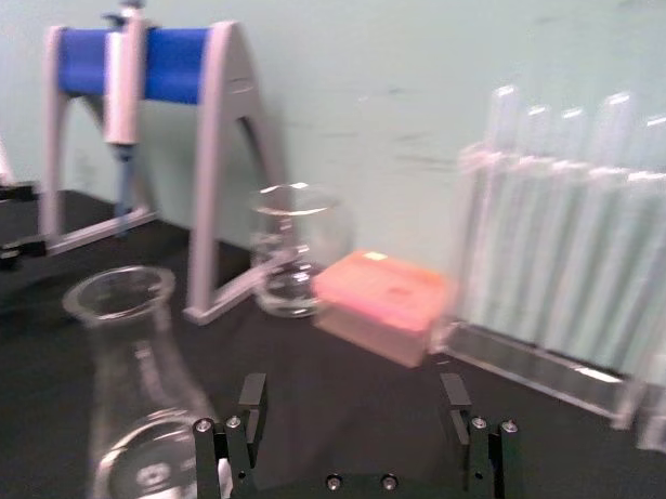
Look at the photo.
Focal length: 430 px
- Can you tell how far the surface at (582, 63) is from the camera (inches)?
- ~12.1 in
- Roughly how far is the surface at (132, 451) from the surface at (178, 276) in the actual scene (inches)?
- ~12.7 in
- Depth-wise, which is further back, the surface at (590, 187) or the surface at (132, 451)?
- the surface at (590, 187)
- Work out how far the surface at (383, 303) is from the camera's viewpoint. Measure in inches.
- ~14.7 in
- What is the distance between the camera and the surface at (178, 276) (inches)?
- ~20.0 in
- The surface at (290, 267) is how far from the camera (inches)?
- ~16.4 in
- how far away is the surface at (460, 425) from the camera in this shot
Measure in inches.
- ~5.5 in
